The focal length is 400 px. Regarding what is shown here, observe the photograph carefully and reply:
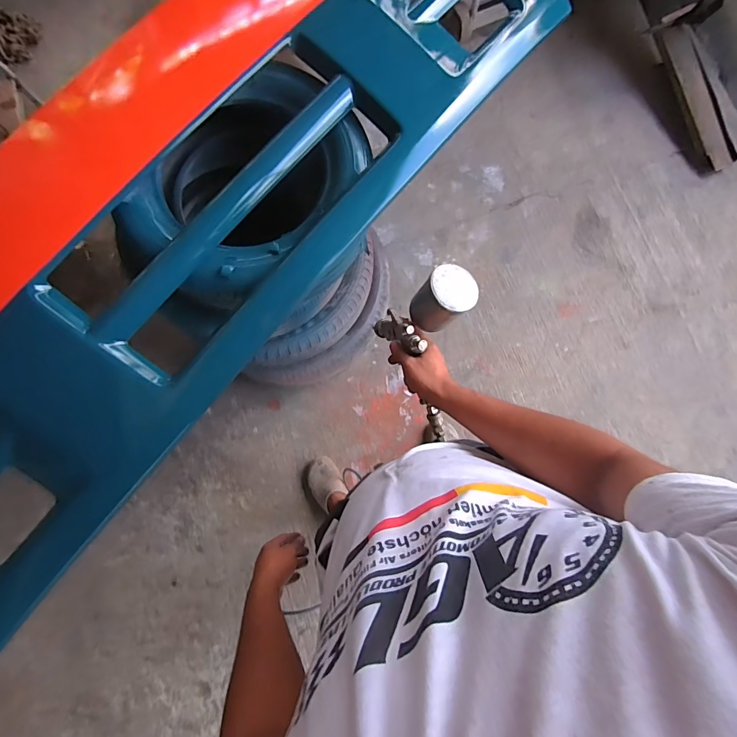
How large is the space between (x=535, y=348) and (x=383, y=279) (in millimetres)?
633

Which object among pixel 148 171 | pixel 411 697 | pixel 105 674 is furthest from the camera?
pixel 105 674

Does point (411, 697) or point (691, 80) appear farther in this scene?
point (691, 80)

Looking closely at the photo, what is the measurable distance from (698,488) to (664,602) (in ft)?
0.421

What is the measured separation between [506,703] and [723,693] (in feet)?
0.290

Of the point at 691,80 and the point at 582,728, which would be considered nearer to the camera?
the point at 582,728

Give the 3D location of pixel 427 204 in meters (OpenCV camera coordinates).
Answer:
(0.244, -0.670, 1.557)

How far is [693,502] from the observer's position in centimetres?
26.2

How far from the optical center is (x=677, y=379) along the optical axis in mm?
1449

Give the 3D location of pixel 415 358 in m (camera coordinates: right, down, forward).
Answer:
(0.071, -0.017, 0.579)

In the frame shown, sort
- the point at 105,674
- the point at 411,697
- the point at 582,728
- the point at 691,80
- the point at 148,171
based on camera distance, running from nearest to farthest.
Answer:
1. the point at 582,728
2. the point at 411,697
3. the point at 148,171
4. the point at 105,674
5. the point at 691,80

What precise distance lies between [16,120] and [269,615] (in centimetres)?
198.9

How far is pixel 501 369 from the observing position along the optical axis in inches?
56.86

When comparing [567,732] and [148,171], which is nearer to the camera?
[567,732]

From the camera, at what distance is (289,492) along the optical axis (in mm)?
1391

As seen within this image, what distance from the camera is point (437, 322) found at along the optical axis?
61.9 cm

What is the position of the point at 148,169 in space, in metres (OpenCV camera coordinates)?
(-0.460, -0.421, 0.830)

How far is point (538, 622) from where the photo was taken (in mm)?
218

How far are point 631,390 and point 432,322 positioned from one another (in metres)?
1.198

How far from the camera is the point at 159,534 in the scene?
1376mm

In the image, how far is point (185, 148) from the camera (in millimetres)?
921

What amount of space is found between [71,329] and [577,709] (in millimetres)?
867

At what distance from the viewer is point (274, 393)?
4.685ft
